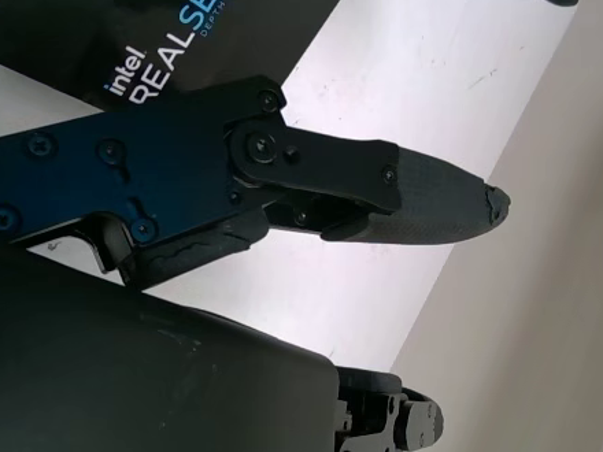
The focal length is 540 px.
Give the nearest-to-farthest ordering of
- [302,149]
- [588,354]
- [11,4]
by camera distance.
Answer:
1. [302,149]
2. [11,4]
3. [588,354]

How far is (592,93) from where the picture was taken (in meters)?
1.09

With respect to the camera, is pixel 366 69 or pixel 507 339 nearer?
pixel 366 69

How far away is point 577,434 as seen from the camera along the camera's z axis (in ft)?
2.62

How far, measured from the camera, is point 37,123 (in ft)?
0.66

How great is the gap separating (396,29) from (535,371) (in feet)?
2.21

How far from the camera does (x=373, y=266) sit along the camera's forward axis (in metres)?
0.52

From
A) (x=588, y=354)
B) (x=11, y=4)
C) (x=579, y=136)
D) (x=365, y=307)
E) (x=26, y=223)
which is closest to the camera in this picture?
(x=26, y=223)

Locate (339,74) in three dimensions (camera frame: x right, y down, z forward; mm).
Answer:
(25, -101, 359)

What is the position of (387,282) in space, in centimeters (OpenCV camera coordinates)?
(9.0, 6.0, 57.1)

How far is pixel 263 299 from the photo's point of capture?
0.38 m

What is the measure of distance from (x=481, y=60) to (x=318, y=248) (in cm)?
31.1

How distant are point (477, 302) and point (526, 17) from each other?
460mm

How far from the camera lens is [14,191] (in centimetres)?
7.2

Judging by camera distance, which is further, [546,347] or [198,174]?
[546,347]

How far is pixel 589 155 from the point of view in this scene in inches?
41.78

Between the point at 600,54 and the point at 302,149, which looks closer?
the point at 302,149

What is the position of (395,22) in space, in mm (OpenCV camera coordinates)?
(70, -152, 399)

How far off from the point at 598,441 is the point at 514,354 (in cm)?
16.8

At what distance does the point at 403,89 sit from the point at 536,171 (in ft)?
2.23

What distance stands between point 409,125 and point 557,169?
2.263 feet

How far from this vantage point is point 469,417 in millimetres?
834

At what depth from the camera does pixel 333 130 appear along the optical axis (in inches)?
14.86
